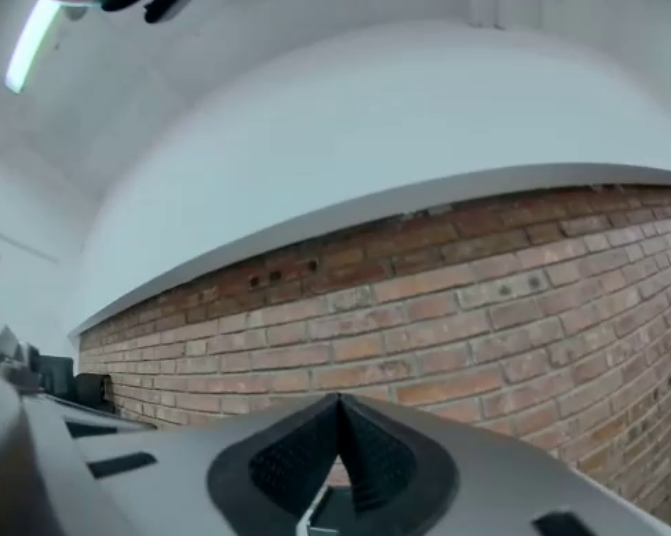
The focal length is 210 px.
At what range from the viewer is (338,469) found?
333 mm

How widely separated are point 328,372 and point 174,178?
105.9 centimetres

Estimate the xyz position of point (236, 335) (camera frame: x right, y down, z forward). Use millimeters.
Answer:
(-291, 192, 551)

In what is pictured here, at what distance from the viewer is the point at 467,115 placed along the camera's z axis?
0.424 meters

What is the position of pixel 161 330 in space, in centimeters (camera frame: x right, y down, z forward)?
(-70.7, 23.3, 67.5)

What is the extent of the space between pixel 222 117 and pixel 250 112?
0.228 meters

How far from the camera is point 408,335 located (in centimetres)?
41.7

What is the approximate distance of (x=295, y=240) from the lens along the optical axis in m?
0.538

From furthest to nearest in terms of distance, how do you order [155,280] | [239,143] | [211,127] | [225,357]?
[211,127]
[239,143]
[155,280]
[225,357]

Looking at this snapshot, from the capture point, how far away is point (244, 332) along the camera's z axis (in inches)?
21.48

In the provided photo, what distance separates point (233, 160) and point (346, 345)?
2.295 feet

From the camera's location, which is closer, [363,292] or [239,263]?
[363,292]

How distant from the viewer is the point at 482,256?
432 mm

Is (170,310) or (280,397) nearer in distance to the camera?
(280,397)

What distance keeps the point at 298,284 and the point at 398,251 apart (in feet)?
0.902

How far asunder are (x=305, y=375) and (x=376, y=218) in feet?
1.357

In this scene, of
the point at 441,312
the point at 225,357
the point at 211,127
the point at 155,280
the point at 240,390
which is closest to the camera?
the point at 441,312

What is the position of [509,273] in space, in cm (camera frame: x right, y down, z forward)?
(40.0, 0.3, 39.7)

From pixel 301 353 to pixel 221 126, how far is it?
107.9cm

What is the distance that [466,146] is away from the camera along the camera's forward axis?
392 millimetres

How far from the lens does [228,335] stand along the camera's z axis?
1.837 ft

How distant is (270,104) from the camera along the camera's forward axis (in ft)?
2.507
